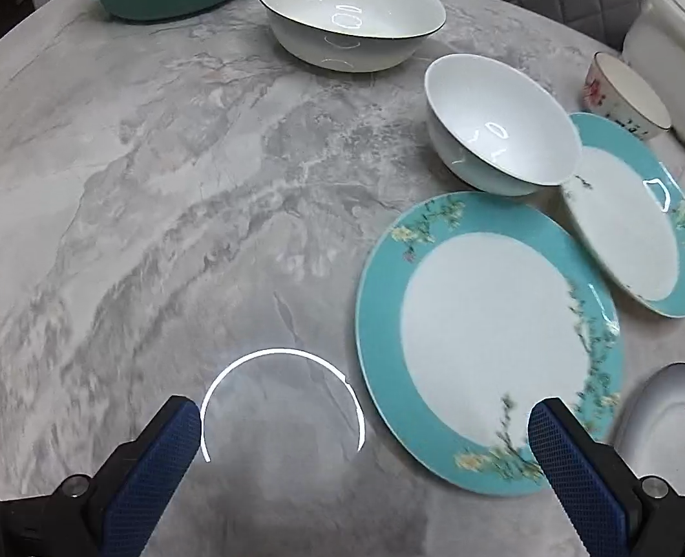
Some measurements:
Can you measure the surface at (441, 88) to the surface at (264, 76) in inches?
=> 6.0 inches.
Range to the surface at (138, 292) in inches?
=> 9.2 inches.
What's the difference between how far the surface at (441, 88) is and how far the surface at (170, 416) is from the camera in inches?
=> 7.6 inches.
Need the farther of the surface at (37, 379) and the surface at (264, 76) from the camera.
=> The surface at (264, 76).
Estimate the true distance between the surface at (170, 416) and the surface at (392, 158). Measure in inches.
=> 10.3 inches.
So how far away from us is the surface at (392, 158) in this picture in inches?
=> 11.9 inches.
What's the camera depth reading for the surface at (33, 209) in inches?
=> 9.5 inches.
